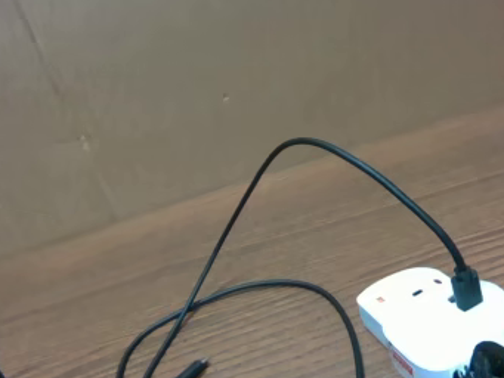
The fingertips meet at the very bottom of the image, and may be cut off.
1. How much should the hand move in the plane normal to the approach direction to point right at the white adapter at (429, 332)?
105 millimetres right, then 109 millimetres down
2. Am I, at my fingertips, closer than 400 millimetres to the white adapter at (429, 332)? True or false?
True
